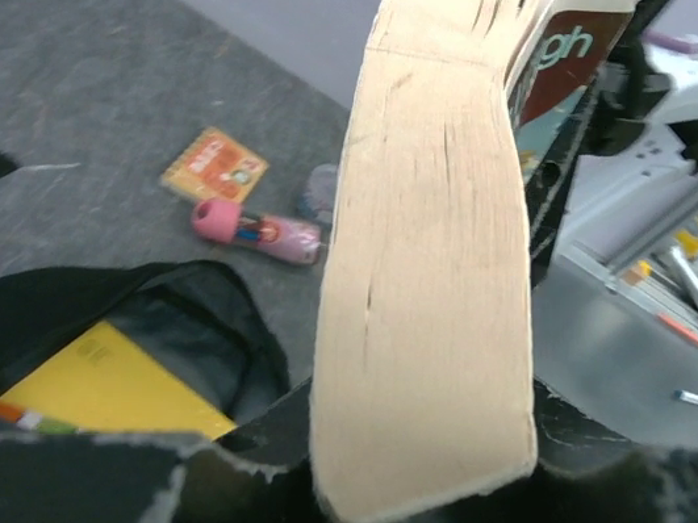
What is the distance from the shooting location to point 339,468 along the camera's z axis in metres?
0.063

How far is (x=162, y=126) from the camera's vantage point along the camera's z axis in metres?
0.688

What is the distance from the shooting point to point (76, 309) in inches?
19.04

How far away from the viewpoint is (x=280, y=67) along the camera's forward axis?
2.776 ft

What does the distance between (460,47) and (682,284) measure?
106.8 cm

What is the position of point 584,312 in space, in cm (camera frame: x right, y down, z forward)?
(35.3, 7.6, 81.0)

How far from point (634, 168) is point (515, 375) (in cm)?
52.6

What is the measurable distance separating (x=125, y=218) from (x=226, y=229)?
0.315 ft

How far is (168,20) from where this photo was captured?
2.646 feet

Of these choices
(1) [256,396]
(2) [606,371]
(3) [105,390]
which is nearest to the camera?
(1) [256,396]

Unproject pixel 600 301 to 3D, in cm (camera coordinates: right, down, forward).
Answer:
(39.4, 6.3, 84.4)

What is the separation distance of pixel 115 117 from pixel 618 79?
552 mm

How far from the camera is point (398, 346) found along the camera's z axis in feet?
0.222

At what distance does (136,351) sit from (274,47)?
0.550 metres

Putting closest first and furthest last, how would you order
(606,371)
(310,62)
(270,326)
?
(270,326) < (606,371) < (310,62)

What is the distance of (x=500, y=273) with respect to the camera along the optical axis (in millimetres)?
71

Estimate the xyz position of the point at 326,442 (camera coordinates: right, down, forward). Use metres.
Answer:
(-0.002, 0.020, 0.064)

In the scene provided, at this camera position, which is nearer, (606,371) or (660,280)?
(606,371)

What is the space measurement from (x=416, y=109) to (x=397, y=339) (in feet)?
0.123

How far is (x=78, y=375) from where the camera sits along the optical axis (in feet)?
1.515

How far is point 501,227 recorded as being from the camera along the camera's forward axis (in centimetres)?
7.4

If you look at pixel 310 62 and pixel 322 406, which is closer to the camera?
pixel 322 406

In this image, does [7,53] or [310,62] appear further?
[310,62]
